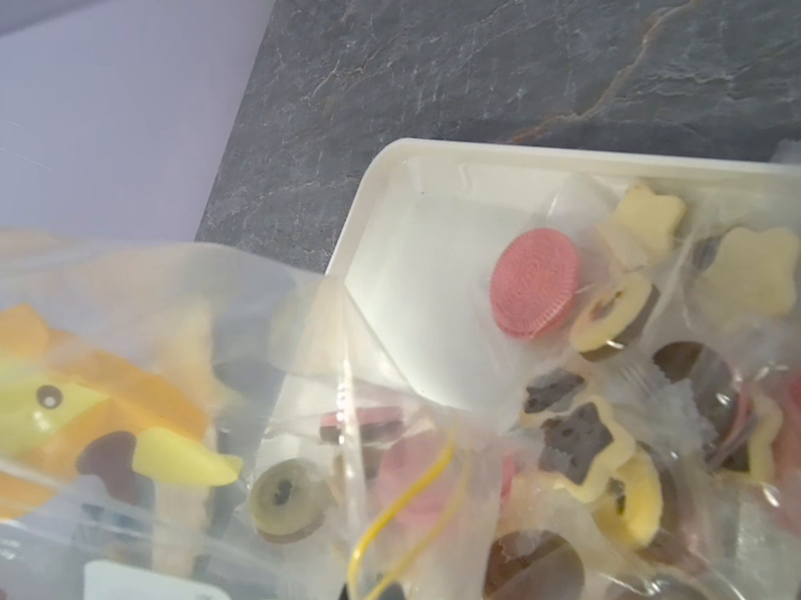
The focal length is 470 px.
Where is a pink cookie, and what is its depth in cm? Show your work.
Pixel: (534, 284)
Edge pixels: (518, 338), (550, 228)
Apparent span = √((550 − 518)² + (338 − 228)²) = 115 px
Actual span ≈ 4.4 cm
Distance from the camera = focal length × actual span ÷ apparent span = 470 × 4.4 ÷ 115 = 18.0 cm
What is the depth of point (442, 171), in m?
0.264
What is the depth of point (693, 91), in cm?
18.5
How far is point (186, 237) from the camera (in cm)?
61.6
